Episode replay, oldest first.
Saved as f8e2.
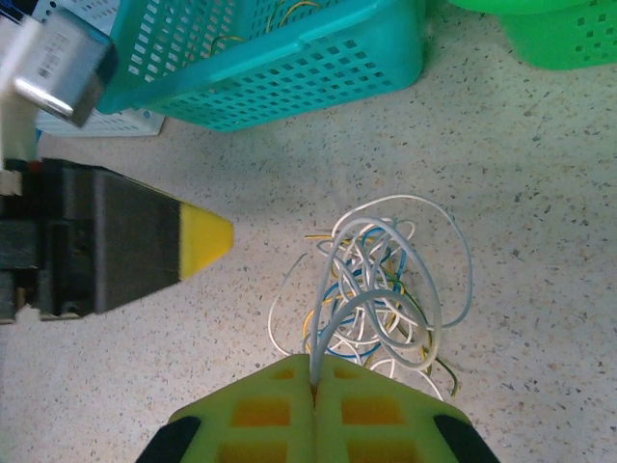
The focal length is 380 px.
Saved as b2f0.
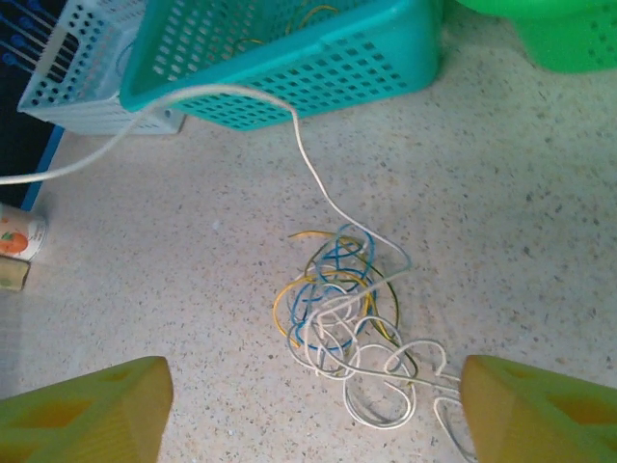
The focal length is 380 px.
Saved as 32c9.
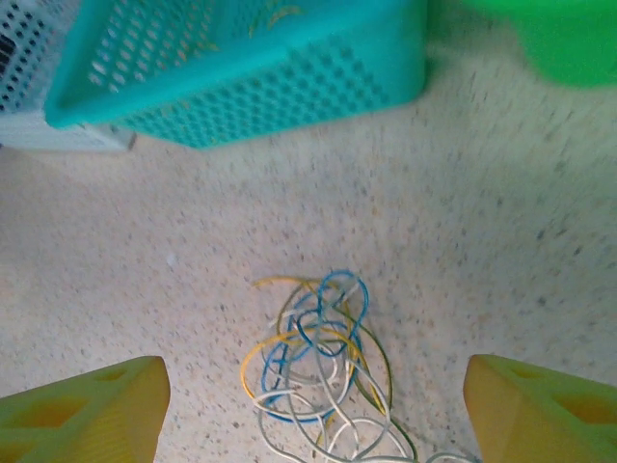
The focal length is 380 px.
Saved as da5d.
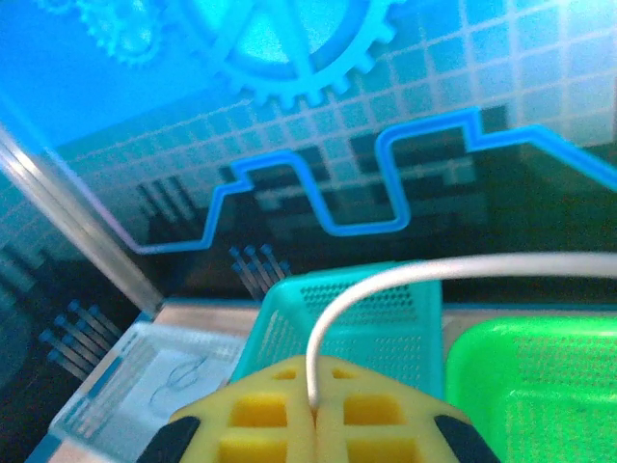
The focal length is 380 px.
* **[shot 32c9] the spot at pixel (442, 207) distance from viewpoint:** 8.1 inches
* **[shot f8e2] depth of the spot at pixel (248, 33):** 15.0 inches
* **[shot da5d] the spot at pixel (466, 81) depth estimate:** 14.7 inches
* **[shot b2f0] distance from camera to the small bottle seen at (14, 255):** 20.7 inches
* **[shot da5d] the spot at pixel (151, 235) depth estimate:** 29.8 inches
